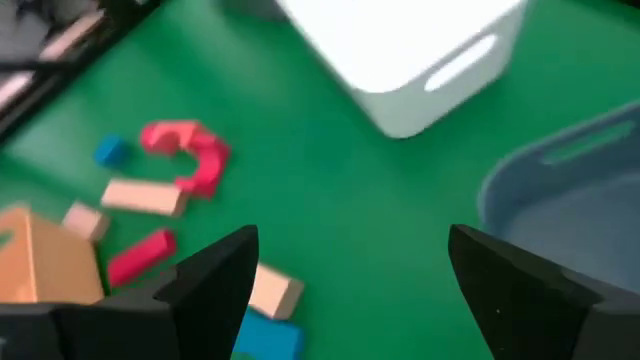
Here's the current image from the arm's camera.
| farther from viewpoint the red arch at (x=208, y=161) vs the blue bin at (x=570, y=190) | The red arch |
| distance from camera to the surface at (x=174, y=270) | 7.1 cm |
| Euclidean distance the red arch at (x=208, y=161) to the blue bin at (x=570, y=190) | 31.1 cm |
